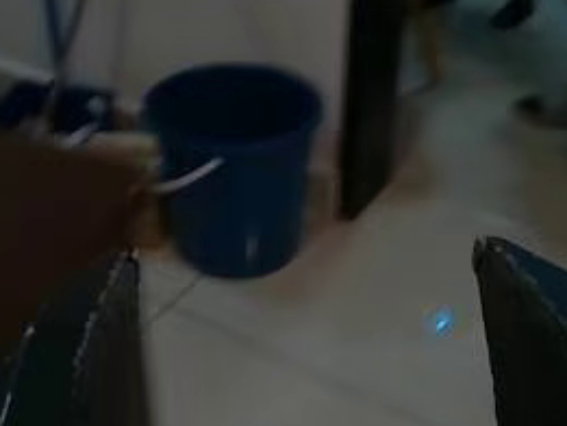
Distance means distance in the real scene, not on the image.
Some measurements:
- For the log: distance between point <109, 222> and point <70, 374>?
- It comes to 14.6 inches.
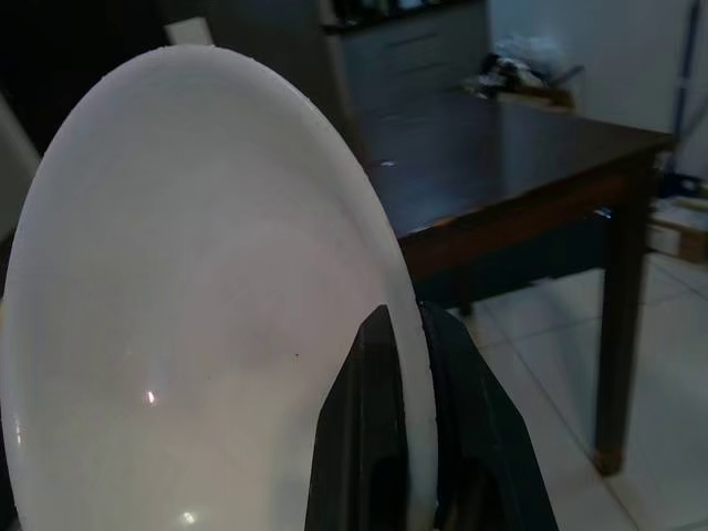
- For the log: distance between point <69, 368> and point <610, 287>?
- It comes to 28.8 inches.
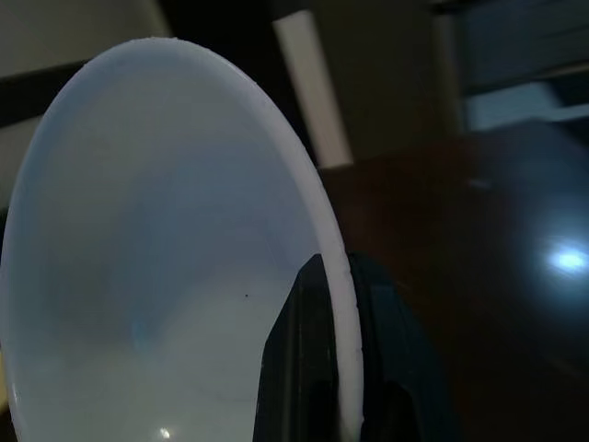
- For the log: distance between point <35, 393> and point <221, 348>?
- It comes to 2.9 inches.
